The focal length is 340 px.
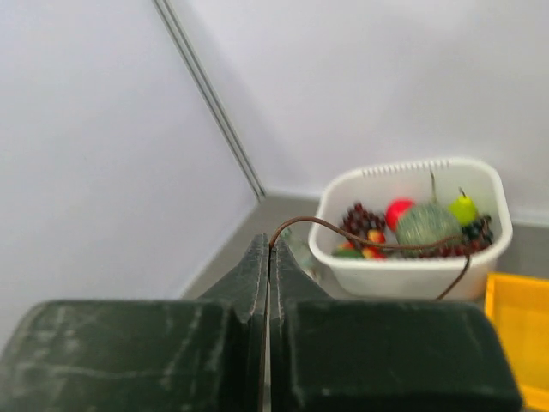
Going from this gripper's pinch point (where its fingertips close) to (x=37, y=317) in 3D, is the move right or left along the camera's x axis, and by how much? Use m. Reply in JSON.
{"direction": "left", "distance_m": 0.021}

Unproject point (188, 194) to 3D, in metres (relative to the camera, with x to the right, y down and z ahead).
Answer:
(-0.253, -0.032, 0.970)

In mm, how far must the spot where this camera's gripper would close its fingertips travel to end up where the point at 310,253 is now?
582

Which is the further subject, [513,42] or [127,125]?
[127,125]

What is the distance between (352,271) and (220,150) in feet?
1.980

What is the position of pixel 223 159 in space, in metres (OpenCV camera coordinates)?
(-0.165, -0.146, 1.057)

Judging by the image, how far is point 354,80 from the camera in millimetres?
717

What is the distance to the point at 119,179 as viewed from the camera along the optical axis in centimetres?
81.4

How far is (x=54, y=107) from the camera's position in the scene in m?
0.687

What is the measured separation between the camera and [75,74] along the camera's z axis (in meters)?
0.710

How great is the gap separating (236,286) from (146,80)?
874 millimetres

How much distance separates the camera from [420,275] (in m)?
0.567

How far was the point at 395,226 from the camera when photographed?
28.72 inches

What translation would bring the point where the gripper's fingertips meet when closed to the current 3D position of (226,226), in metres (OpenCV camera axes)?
(-0.159, 0.049, 0.946)

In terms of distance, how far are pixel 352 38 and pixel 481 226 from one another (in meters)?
0.438

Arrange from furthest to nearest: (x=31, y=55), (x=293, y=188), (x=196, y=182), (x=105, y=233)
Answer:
(x=293, y=188) → (x=196, y=182) → (x=105, y=233) → (x=31, y=55)

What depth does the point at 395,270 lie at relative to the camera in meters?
0.555

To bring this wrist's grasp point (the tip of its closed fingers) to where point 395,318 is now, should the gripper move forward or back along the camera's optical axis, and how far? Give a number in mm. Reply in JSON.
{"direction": "back", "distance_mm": 116}

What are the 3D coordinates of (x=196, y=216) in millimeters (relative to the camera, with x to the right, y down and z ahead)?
(-237, 33, 999)

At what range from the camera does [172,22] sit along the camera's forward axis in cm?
86.0

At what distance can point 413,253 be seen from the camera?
63.6cm

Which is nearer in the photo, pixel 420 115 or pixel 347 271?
pixel 347 271

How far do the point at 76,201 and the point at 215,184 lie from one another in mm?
400

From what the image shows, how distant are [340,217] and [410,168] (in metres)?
0.189

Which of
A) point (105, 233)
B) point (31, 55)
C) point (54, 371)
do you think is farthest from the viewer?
point (105, 233)

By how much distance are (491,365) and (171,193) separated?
3.114 feet
